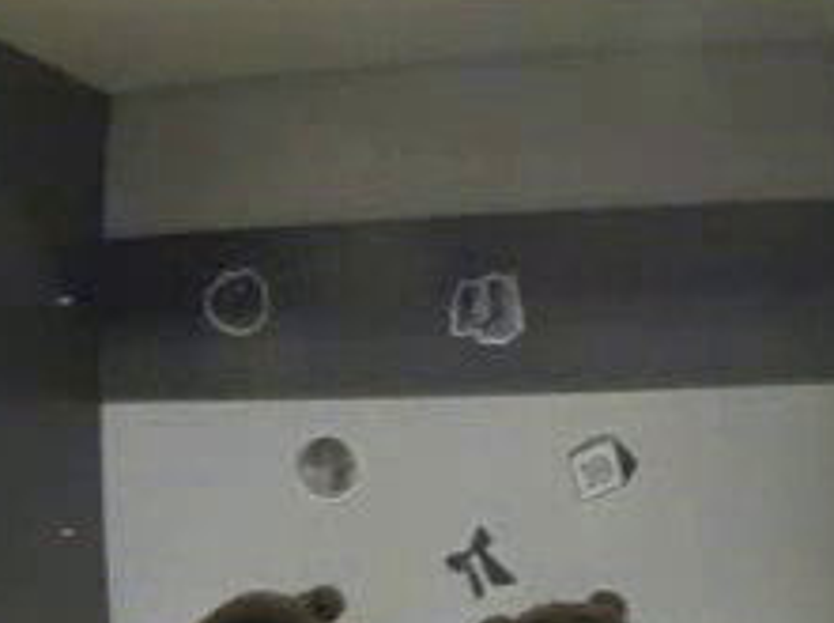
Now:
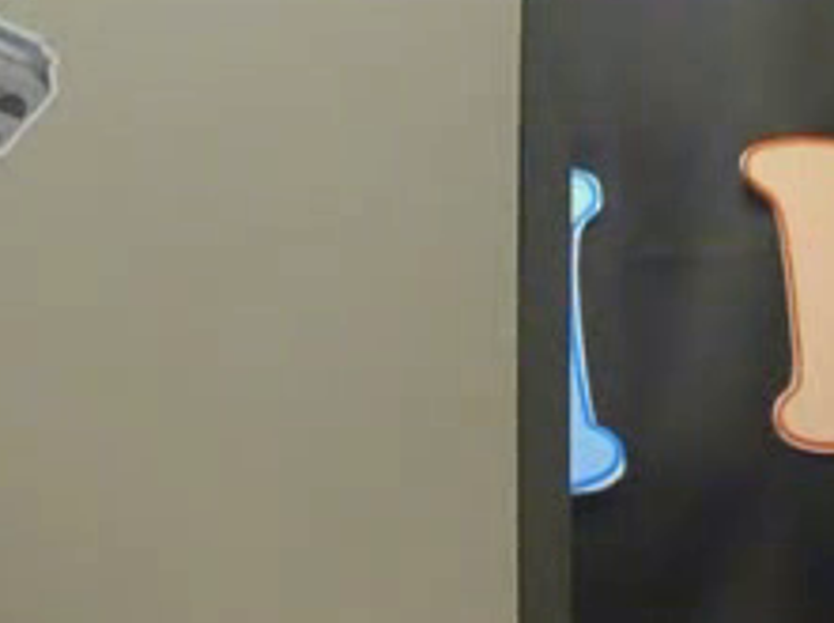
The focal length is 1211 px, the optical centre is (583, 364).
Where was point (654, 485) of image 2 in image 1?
out of view
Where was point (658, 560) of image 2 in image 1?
out of view
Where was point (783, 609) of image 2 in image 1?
out of view
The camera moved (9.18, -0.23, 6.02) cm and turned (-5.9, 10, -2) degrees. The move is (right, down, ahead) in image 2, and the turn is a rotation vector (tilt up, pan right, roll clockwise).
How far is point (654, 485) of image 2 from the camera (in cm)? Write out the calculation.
In image 1: out of view, so can't triangulate
Estimated depth ≈ 109.8 cm
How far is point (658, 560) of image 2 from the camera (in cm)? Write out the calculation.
In image 1: out of view, so can't triangulate
Estimated depth ≈ 109.9 cm
